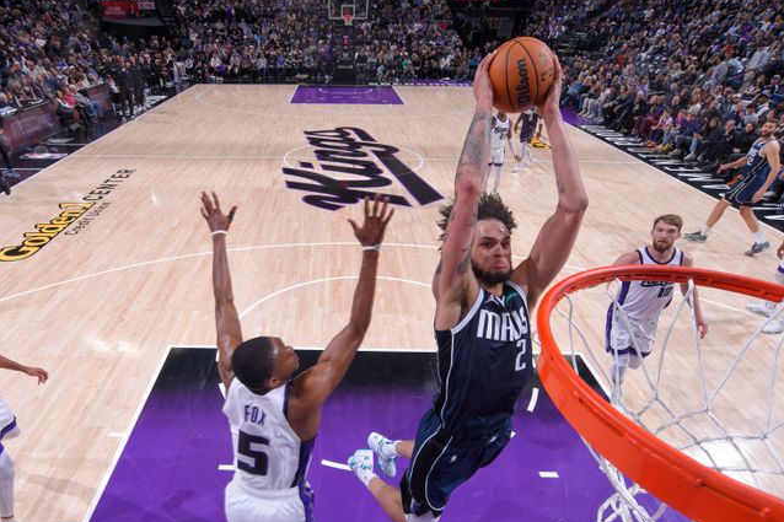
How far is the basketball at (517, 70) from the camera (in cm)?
236.7
